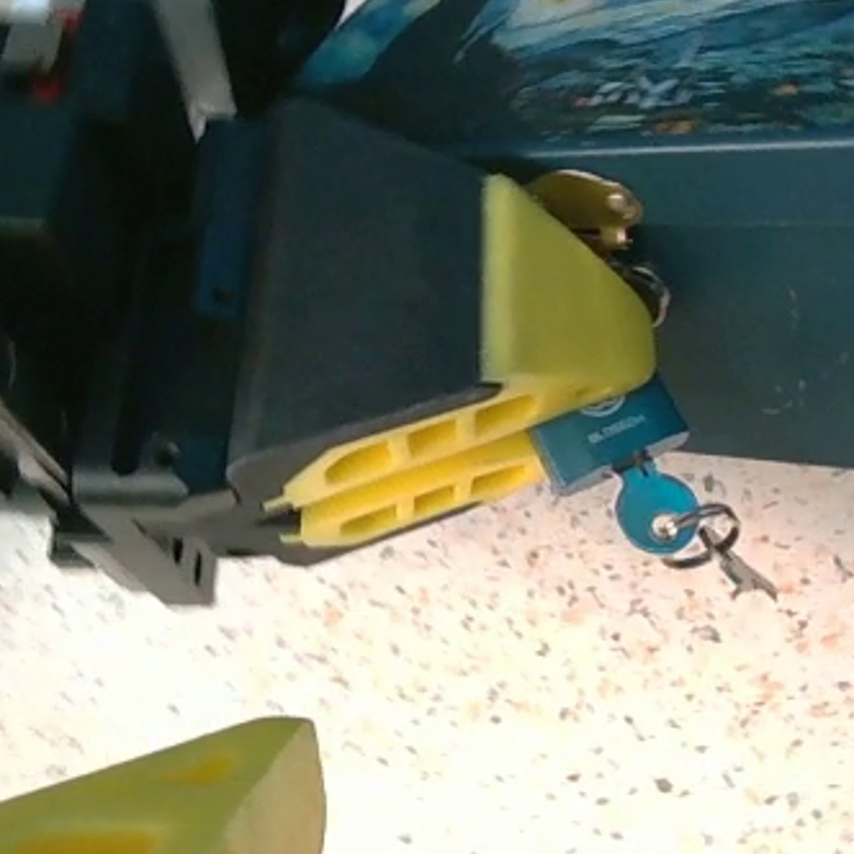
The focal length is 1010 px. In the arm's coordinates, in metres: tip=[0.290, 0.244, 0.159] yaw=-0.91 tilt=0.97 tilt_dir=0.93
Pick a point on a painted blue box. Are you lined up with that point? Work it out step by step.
Painted blue box: pixel (829, 78)
Spot straight below the gripper: (839, 833)
Gap right in the image: about 0.028 m
Gap up in the image: about 0.105 m
Image right, in the arm's axes = (cos(yaw), sin(yaw)) = (cos(-0.91), sin(-0.91)) = (0.614, -0.790)
Image up, in the arm's axes = (-sin(yaw), cos(yaw)) = (0.790, 0.614)
Move = gap right * image right + gap up * image up = 0.028 * (0.614, -0.790) + 0.105 * (0.790, 0.614) = (0.100, 0.042) m
New position = tip + move = (0.290, 0.244) + (0.100, 0.042) = (0.390, 0.286) m
Length of the move = sqrt(0.100^2 + 0.042^2) = 0.108 m
Lined up (within 0.02 m)? 0.108 >= 0.02, so no
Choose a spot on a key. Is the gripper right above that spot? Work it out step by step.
Key: pixel (652, 513)
Spot straight below the gripper: (839, 833)
Gap right in the image: about -0.011 m
Gap up in the image: about 0.046 m
Image right, in the arm's axes = (cos(yaw), sin(yaw)) = (cos(-0.91), sin(-0.91)) = (0.614, -0.790)
Image up, in the arm's axes = (-sin(yaw), cos(yaw)) = (0.790, 0.614)
Move = gap right * image right + gap up * image up = -0.011 * (0.614, -0.790) + 0.046 * (0.790, 0.614) = (0.030, 0.037) m
New position = tip + move = (0.290, 0.244) + (0.030, 0.037) = (0.320, 0.281) m
Length of the move = sqrt(0.030^2 + 0.037^2) = 0.048 m
Lined up (within 0.02 m)? 0.048 >= 0.02, so no
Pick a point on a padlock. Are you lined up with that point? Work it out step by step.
Padlock: pixel (600, 441)
Spot straight below the gripper: (839, 833)
Gap right in the image: about -0.017 m
Gap up in the image: about 0.056 m
Image right, in the arm's axes = (cos(yaw), sin(yaw)) = (cos(-0.91), sin(-0.91)) = (0.614, -0.790)
Image up, in the arm's axes = (-sin(yaw), cos(yaw)) = (0.790, 0.614)
Move = gap right * image right + gap up * image up = -0.017 * (0.614, -0.790) + 0.056 * (0.790, 0.614) = (0.034, 0.048) m
New position = tip + move = (0.290, 0.244) + (0.034, 0.048) = (0.324, 0.292) m
Length of the move = sqrt(0.034^2 + 0.048^2) = 0.059 m
Lined up (within 0.02 m)? 0.059 >= 0.02, so no
